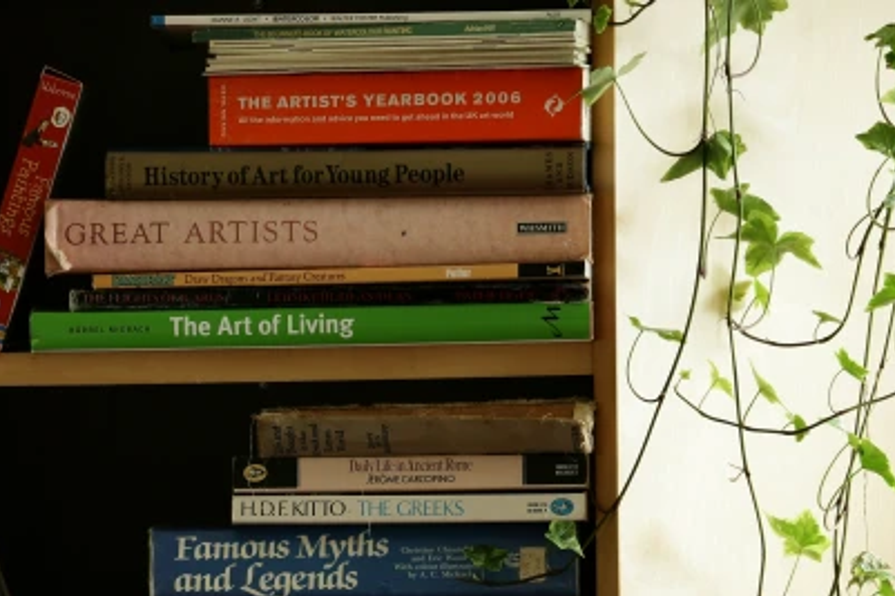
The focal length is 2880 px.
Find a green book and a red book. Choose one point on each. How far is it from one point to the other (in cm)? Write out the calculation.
Green book: at (306, 327), depth ≈ 158.8 cm
Red book: at (400, 106), depth ≈ 160.0 cm
Gap in the image plane ≈ 13.4 cm
Depth gap = 160.0 − 158.8 = 1.2 cm
Total distance = √(gap in the image plane² + depth gap²) = √(13.4² + 1.2²) = 13.5 cm
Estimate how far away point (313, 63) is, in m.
1.589
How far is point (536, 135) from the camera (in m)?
1.597
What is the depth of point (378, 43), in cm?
158.6
